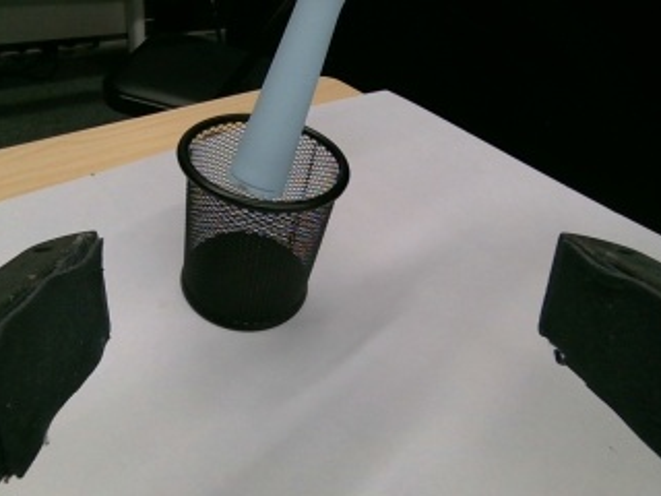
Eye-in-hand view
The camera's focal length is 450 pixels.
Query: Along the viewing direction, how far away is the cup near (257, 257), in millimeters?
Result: 230 mm.
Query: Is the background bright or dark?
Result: The background is mostly dark, especially at the upper right.
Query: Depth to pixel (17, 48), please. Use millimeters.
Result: 1741 mm.
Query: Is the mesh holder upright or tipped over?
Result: The mesh holder is standing upright.
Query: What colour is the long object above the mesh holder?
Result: Light blue
